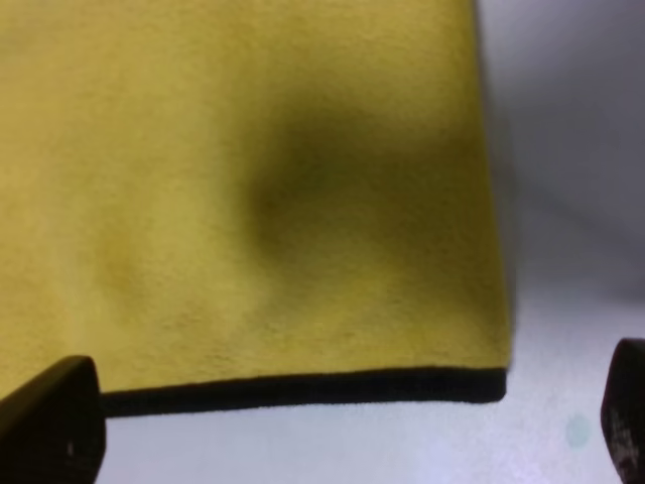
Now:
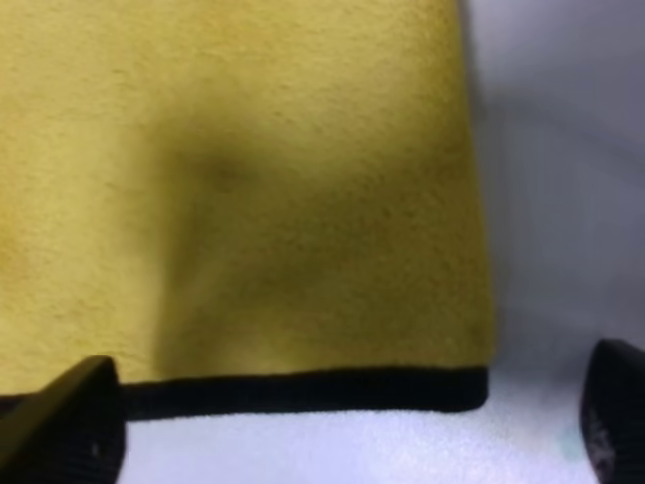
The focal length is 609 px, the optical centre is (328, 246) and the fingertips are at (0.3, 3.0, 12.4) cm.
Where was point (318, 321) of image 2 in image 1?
[367, 324]
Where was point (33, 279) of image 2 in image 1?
[147, 298]
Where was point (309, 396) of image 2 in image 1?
[366, 391]
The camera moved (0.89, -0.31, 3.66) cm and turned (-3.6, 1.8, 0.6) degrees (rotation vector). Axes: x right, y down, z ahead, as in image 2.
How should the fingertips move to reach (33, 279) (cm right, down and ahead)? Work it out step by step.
Same point in image 1: (147, 298)
Lens distortion: small
Without the rotation = (147, 298) rotated by (3.6, -1.8, -0.6) degrees = (127, 262)
Parallax in x = 127 - 33 = 94 px
Pixels from centre = 127 - 328 = -201 px
Depth = (focal length · move right - pixels from centre · move ahead) / parallax = (609 · 0.89 - (-201) · 3.66) / 94 = (542.01 - (-735.66)) / 94 = 1277.67 / 94 = 13.6 cm
Right of the camera = (x - centre x) · depth / focal length = (33 - 328) · 13.6 / 609 = -6.6 cm
Down from the camera = (y - centre y) · depth / focal length = (279 - 246) · 13.6 / 609 = 0.7 cm
From the fingertips = (right, down, depth) - fingertips = (-6.6, 0.7, 13.6) - (0.3, 3.0, 12.4) = (-6.9, -2.3, 1.2) cm
If I closed now, would that point be between the fingertips? no
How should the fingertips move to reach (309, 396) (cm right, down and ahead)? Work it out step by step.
Same point in image 1: (366, 391)
Lens distortion: small
Without the rotation = (366, 391) rotated by (3.6, -1.8, -0.6) degrees = (348, 351)
Parallax in y = 351 - 396 = -45 px
Pixels from centre = 351 - 246 = 105 px
Depth = (focal length · move down - pixels from centre · move ahead) / parallax = (609 · (-0.31) - 105 · 3.66) / (-45) = (-188.79 - 384.3) / (-45) = -573.09 / (-45) = 12.7 cm
Right of the camera = (x - centre x) · depth / focal length = (309 - 328) · 12.7 / 609 = -0.4 cm
Down from the camera = (y - centre y) · depth / focal length = (396 - 246) · 12.7 / 609 = 3.1 cm
From the fingertips = (right, down, depth) - fingertips = (-0.4, 3.1, 12.7) - (0.3, 3.0, 12.4) = (-0.7, 0.1, 0.3) cm
If I closed now, would that point be between the fingertips? yes
